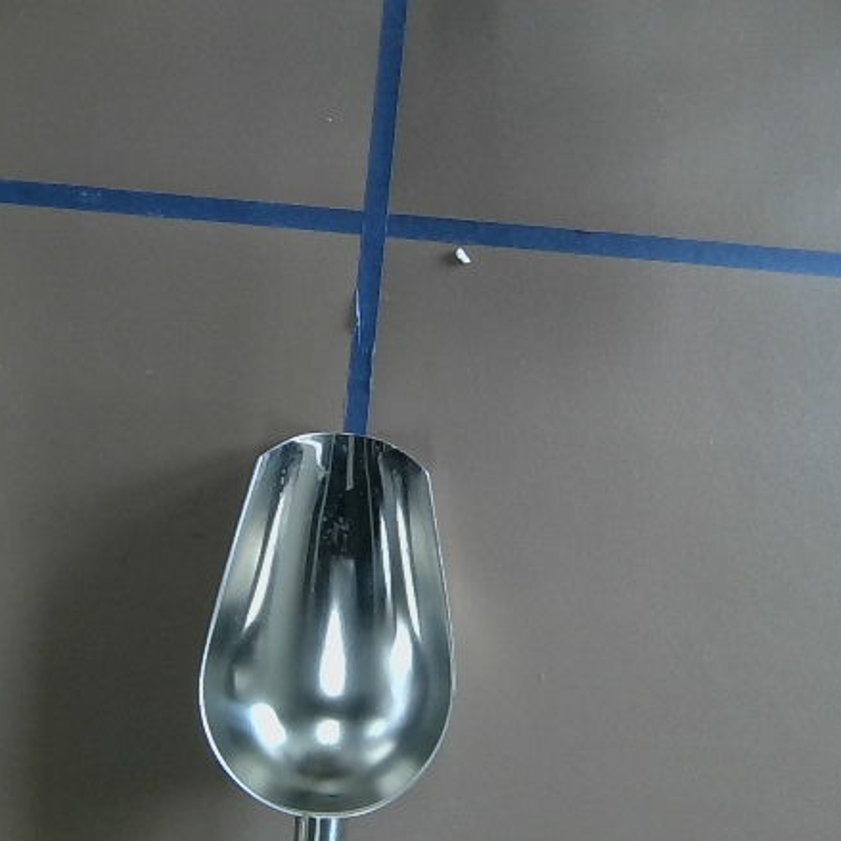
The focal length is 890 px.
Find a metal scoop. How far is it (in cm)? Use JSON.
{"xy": [326, 669], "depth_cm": 35.3}
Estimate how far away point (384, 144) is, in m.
0.372
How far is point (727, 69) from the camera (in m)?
0.371
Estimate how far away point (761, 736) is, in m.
0.379
